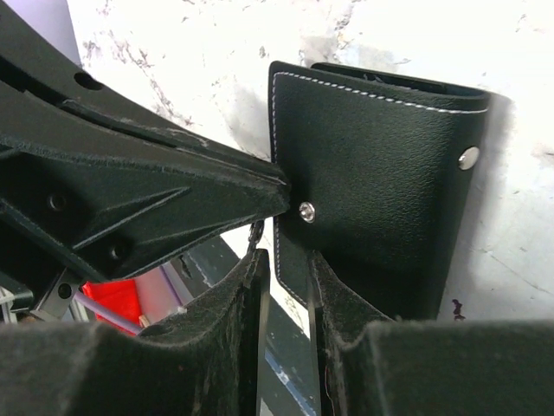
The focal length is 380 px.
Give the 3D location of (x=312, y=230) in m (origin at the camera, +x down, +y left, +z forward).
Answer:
(0.009, -0.014, 0.147)

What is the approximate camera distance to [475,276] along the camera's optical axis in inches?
4.54

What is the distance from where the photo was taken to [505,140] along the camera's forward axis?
9.6 cm

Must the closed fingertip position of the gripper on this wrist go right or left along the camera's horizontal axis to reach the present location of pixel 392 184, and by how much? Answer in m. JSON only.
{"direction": "right", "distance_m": 0.031}

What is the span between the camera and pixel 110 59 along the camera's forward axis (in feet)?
1.341

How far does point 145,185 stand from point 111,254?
3.7 cm

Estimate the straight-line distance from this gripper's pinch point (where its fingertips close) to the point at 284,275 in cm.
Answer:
2.9

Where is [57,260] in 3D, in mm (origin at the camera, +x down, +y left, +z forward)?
(21, 86, 151)

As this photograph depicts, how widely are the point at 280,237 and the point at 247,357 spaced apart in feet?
0.248

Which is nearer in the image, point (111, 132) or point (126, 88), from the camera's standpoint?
point (111, 132)

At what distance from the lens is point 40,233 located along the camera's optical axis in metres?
0.133

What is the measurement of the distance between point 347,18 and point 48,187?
4.69 inches

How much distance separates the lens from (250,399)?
3.91 inches

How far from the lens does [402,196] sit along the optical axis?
10.9cm

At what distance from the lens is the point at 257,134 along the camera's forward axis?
201mm

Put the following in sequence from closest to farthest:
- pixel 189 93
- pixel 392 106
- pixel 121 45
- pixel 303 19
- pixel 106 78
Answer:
pixel 392 106 → pixel 303 19 → pixel 189 93 → pixel 121 45 → pixel 106 78

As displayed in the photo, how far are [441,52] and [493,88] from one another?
1.9 centimetres

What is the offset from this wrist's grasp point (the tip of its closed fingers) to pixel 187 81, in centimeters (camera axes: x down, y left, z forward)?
(-10.5, 6.4, 10.8)

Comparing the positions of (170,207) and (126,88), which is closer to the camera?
(170,207)

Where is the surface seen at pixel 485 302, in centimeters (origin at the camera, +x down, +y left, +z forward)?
(3.0, -6.7, 11.5)

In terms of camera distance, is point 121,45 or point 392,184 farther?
point 121,45

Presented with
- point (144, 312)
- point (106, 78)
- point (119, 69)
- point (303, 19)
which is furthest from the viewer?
point (144, 312)

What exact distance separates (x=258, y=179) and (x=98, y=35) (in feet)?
1.259

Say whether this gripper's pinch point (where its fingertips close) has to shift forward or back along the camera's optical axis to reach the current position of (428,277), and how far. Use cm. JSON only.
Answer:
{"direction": "back", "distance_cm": 3.4}

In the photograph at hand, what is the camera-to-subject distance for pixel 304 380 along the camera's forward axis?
0.790 ft

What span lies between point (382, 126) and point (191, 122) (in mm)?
193

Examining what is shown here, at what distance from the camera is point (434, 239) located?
10.9 cm
